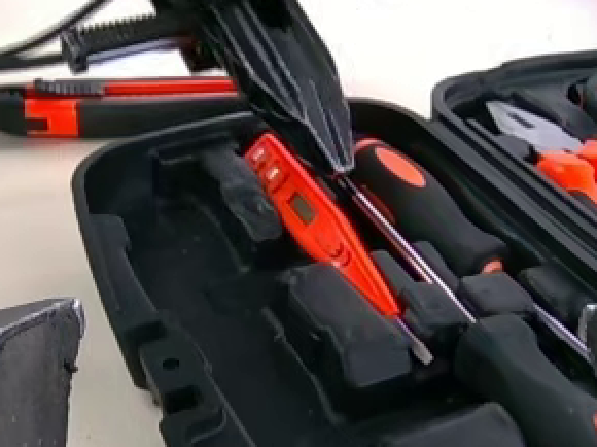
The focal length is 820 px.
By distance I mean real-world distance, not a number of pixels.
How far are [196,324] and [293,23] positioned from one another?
0.352 ft

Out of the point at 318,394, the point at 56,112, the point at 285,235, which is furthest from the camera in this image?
the point at 56,112

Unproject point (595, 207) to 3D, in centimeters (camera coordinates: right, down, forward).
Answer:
(10.0, -0.5, 27.8)

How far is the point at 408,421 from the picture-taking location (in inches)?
8.68

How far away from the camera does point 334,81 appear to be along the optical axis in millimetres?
280

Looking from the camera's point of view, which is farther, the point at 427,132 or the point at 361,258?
the point at 427,132

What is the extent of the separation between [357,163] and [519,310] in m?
0.094

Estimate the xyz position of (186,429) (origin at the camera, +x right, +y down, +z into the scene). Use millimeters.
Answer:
(-27, 49, 190)

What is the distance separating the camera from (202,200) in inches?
12.04

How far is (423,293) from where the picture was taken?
245 millimetres

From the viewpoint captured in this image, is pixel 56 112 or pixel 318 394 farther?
pixel 56 112

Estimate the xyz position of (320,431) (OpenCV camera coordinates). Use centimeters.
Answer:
(0.6, 5.6, 21.7)

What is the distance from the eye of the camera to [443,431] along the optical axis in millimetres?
199

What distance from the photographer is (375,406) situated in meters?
0.223

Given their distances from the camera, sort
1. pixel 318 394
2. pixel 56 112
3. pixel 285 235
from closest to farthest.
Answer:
pixel 318 394, pixel 285 235, pixel 56 112

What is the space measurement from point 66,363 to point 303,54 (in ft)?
0.649

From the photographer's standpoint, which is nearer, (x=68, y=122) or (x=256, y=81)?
(x=256, y=81)

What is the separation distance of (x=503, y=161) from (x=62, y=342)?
0.228 meters

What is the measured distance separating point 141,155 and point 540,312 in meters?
0.153

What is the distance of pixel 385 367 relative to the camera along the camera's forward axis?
224mm

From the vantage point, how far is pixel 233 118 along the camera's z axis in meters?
0.320

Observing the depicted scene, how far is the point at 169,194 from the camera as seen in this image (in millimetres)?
307
